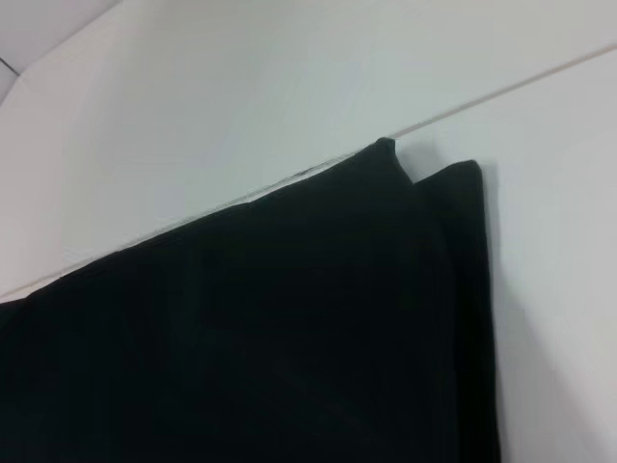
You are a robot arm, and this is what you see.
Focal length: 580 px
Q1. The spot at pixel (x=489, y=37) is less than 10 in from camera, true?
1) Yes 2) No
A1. 2)

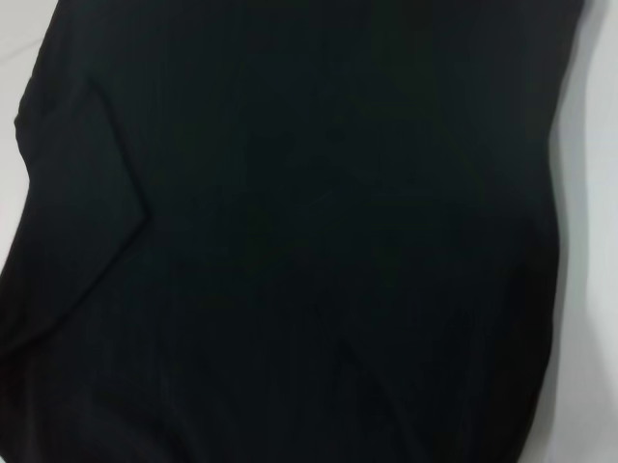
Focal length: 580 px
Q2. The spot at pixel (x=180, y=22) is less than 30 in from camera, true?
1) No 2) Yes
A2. 2)

